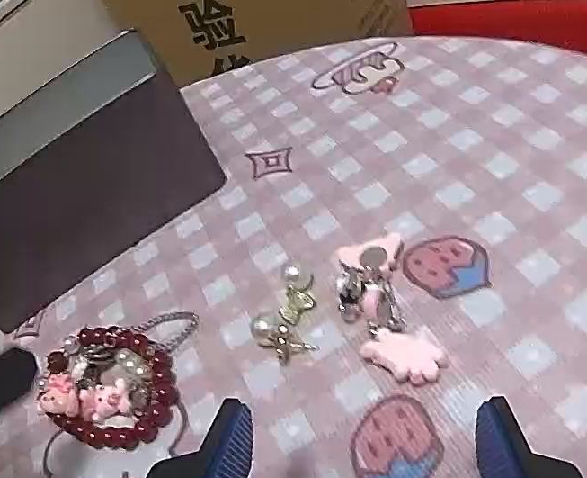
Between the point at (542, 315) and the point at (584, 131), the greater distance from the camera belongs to the point at (584, 131).
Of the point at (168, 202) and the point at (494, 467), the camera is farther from the point at (168, 202).
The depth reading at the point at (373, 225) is 0.213 m.
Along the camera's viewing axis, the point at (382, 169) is 0.235 m out.
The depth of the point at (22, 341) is 0.248 m.
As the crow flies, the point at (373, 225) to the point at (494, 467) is 0.125 m.
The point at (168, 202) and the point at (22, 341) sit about 0.100 m from each other.
